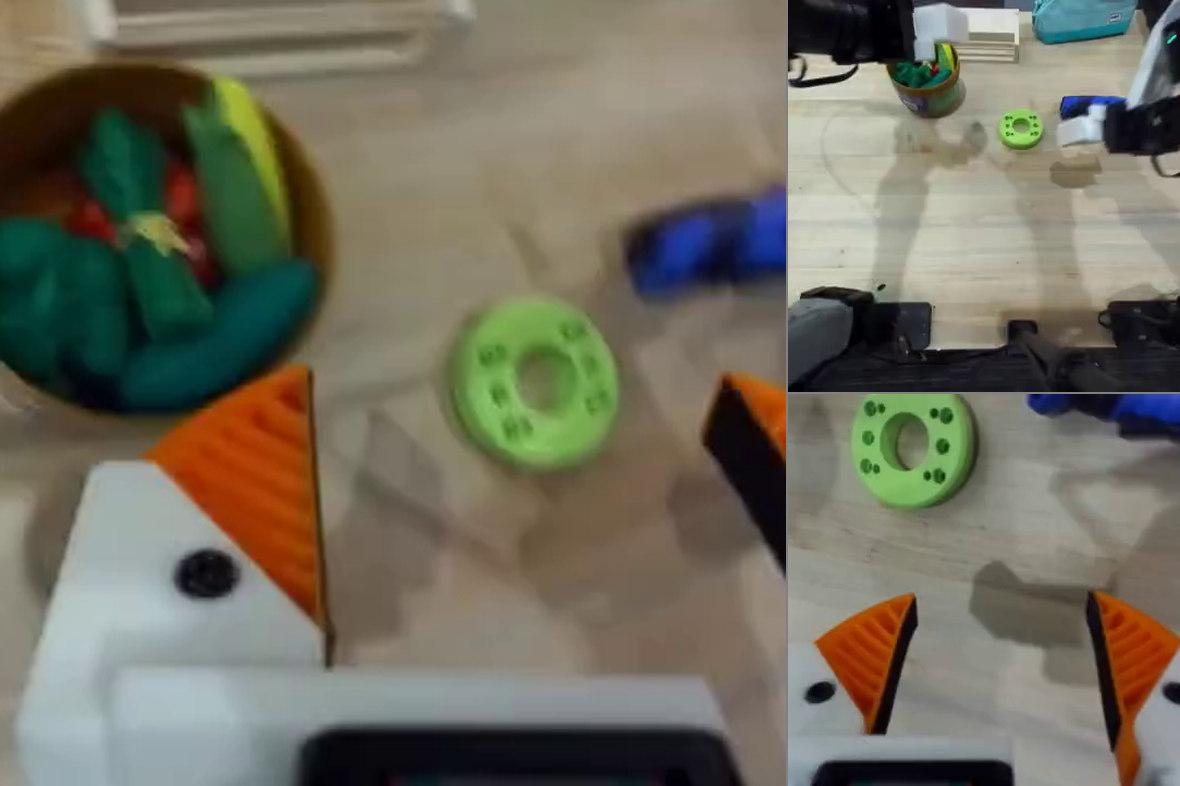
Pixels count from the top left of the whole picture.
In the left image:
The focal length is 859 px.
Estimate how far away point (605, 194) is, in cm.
49.2
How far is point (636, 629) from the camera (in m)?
0.45
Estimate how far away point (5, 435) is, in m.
0.37
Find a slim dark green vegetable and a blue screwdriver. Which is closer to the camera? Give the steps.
Slim dark green vegetable: pixel (213, 343), depth ≈ 31.4 cm
Blue screwdriver: pixel (780, 237), depth ≈ 47.6 cm
Compare the depths: 31.4 < 47.6
Closer to the camera: slim dark green vegetable
